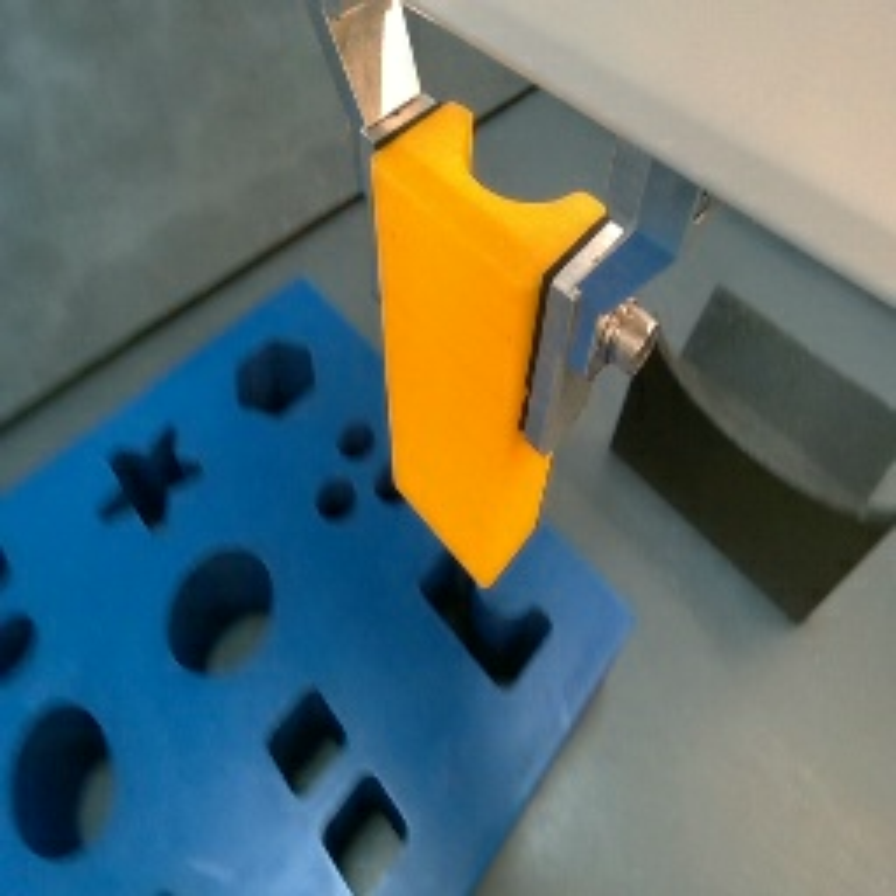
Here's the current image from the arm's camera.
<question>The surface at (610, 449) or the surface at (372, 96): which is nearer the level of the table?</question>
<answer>surface at (610, 449)</answer>
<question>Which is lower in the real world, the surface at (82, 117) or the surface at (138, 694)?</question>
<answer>surface at (138, 694)</answer>
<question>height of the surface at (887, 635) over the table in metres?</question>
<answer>0.000</answer>
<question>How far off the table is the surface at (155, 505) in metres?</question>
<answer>0.020</answer>
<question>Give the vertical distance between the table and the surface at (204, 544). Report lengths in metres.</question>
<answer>0.048</answer>
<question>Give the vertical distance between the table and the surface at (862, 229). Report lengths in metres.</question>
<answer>0.220</answer>
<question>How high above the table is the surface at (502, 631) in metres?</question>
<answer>0.038</answer>
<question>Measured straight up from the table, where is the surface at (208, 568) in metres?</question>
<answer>0.041</answer>
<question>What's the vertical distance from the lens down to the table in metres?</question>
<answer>0.255</answer>
